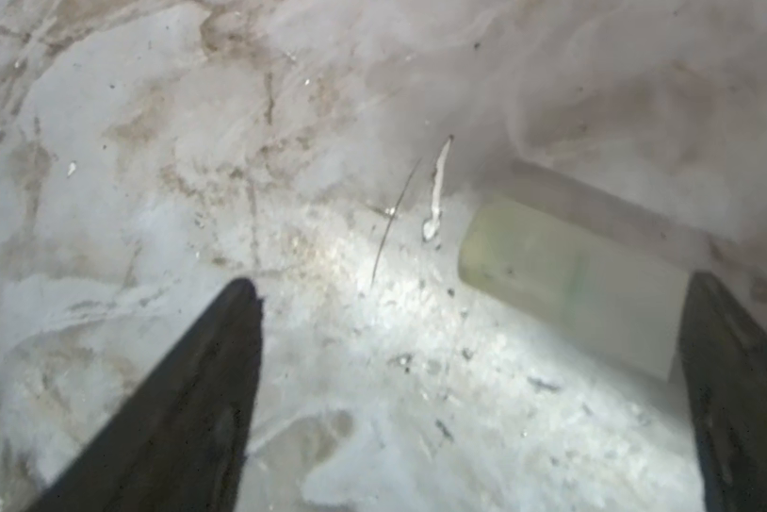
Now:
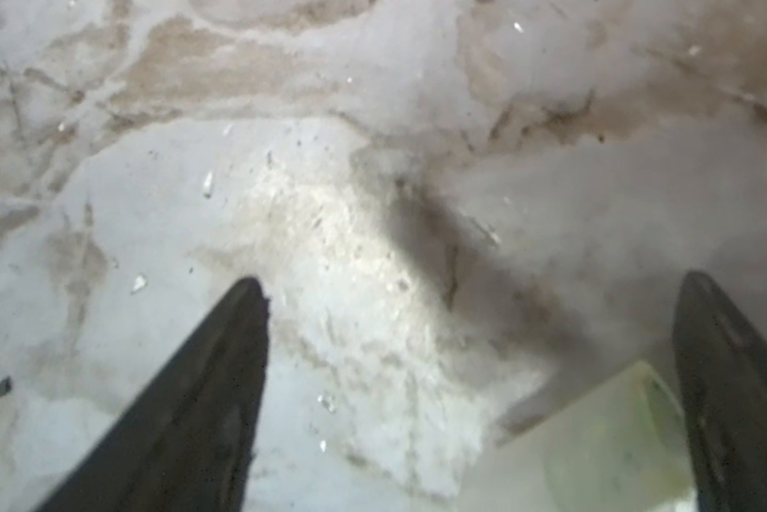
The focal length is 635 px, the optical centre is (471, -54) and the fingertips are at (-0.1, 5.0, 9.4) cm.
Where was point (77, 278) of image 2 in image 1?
[32, 178]
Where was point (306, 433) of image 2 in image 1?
[186, 250]
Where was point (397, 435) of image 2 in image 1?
[244, 232]
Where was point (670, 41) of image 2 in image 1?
out of view
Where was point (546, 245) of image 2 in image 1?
[326, 54]
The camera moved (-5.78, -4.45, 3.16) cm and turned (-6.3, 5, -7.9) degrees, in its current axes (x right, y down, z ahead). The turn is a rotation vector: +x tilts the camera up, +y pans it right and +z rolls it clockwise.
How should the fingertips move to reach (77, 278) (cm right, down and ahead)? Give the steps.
In image 1: (32, 178)
Lens distortion: small
Corrected for the turn = (32, 178) rotated by (6.3, -5, 7.9) degrees = (-65, 47)
Shift in y = 47 - 278 = -231 px
Pixels from centre = 47 - (-54) = 101 px
Depth = (focal length * move down - pixels from centre * move ahead) / shift = (635 * (-4.45) - 101 * 3.16) / (-231) = (-2825.75 - 319.16) / (-231) = -3144.91 / (-231) = 13.6 cm
Right of the camera ≈ -8.4 cm
Down from the camera ≈ 6.7 cm
Offset = (right, down, depth) - fingertips = (-8.4, 6.7, 13.6) - (-0.1, 5.0, 9.4) = (-8.3, 1.7, 4.2) cm
Between the fingers? no
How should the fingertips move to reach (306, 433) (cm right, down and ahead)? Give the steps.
In image 1: (186, 250)
Lens distortion: small
Corrected for the turn = (186, 250) rotated by (6.3, -5, 7.9) degrees = (95, 135)
Shift in y = 135 - 433 = -298 px
Pixels from centre = 135 - (-54) = 189 px
Depth = (focal length * move down - pixels from centre * move ahead) / shift = (635 * (-4.45) - 189 * 3.16) / (-298) = (-2825.75 - 597.24) / (-298) = -3422.99 / (-298) = 11.5 cm
Right of the camera ≈ -3.0 cm
Down from the camera ≈ 8.3 cm
Offset = (right, down, depth) - fingertips = (-3.0, 8.3, 11.5) - (-0.1, 5.0, 9.4) = (-2.9, 3.3, 2.1) cm
Between the fingers? no
